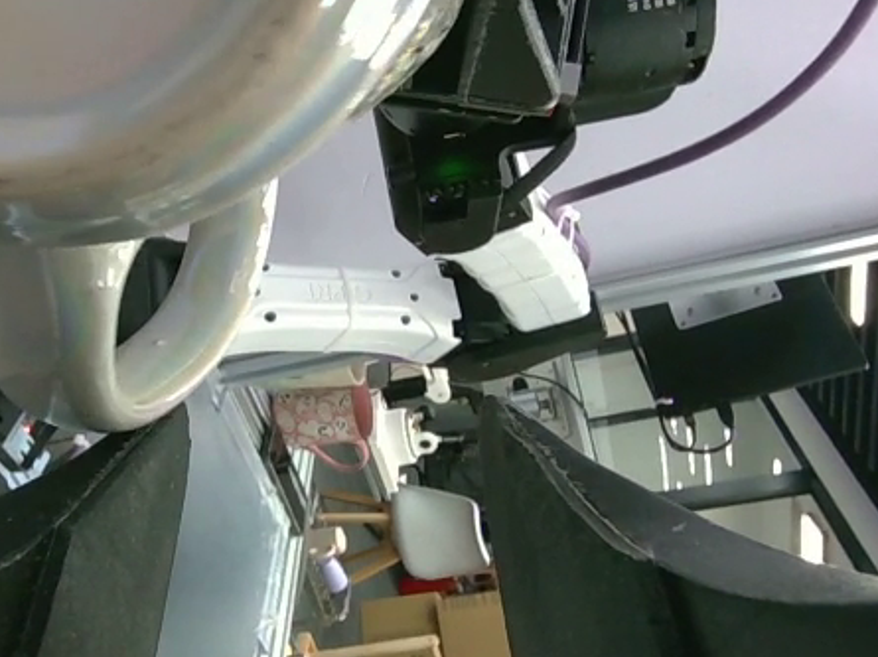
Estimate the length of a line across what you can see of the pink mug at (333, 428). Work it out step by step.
Physical span ~ 12.6 cm
Edge pixels: (279, 428), (371, 428)
Apparent span = 371 - 279 = 92 px
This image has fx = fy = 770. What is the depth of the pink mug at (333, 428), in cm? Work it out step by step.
Distance = focal length * physical span / apparent span = 770 * 12.6 / 92 = 105.5 cm
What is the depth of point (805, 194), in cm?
75.0
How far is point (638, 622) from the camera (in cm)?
6.8
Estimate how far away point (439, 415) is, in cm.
154.3
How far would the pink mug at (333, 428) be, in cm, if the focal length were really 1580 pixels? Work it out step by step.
Distance = focal length * physical span / apparent span = 1580 * 12.6 / 92 = 216.4 cm
